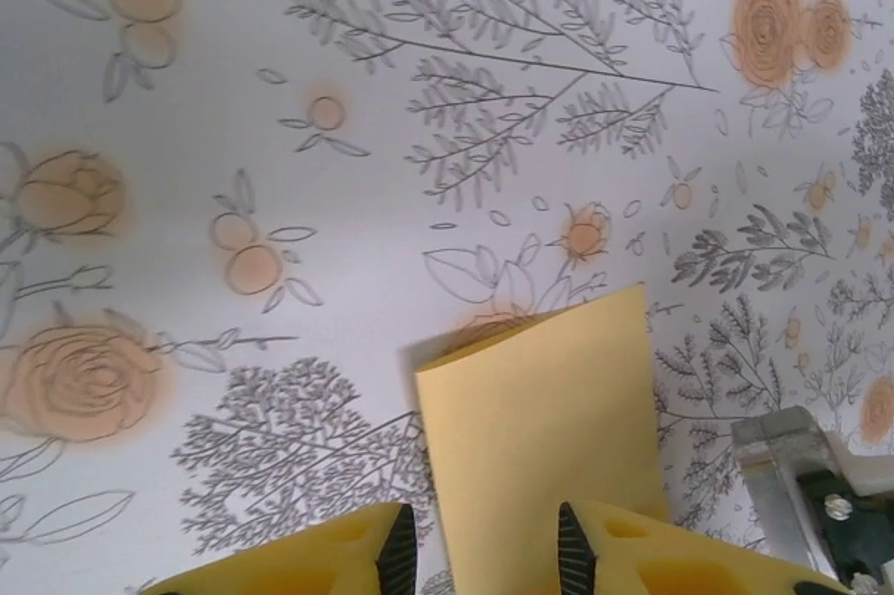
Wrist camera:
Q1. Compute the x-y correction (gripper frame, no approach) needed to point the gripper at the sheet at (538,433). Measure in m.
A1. 0.018 right / 0.047 down

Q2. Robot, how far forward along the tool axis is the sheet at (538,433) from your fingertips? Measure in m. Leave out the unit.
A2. 0.086

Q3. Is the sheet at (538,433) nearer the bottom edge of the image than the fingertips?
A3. no

